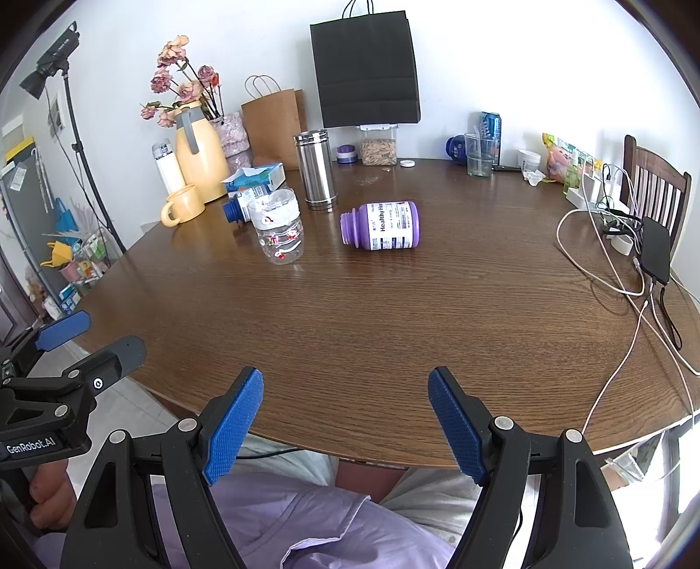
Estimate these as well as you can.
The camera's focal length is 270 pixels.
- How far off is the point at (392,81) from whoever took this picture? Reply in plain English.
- About 47.8 cm.
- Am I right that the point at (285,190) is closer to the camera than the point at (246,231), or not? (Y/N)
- Y
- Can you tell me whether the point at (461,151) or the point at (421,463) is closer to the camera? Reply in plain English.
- Closer: the point at (421,463)
